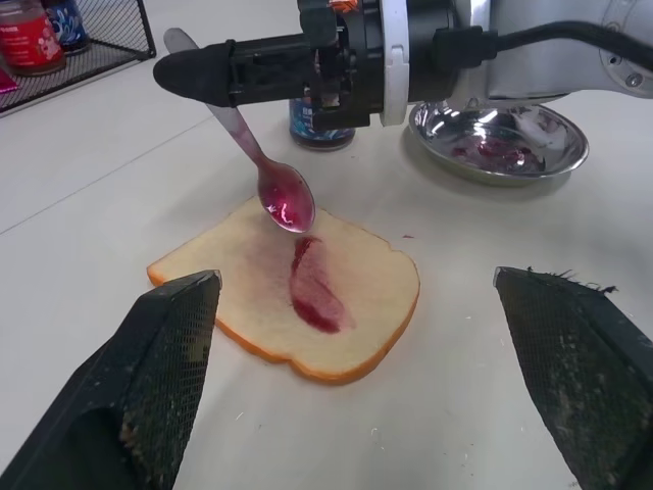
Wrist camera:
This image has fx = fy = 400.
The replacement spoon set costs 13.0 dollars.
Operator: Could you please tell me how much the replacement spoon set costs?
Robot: The replacement spoon set costs 13.0 dollars.
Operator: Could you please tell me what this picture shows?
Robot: A robotic gripper holds a spoon coated in a red, jam-like spread over a slice of bread on a white surface.
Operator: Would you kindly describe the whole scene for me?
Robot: A slice of white bread with a smear of dark red spread lies on a white surface, and a robot arm holds a spoon above it. A shiny metal bowl with some red residue sits behind the bread, and a few containers and a black mesh tray are towards the upper left. Dark, textured gripper fingers are visible at the lower left and right edges.
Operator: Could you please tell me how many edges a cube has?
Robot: A cube has 12 edges.
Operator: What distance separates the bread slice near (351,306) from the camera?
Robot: 20.9 cm
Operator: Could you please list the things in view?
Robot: There is a slice of bread, a spoon, red spread, a metal bowl, a robot arm, some containers, a black mesh tray and dark gripper fingers.
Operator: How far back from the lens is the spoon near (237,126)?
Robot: 20.4 cm
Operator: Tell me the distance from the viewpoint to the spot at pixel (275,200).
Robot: 21.6 cm
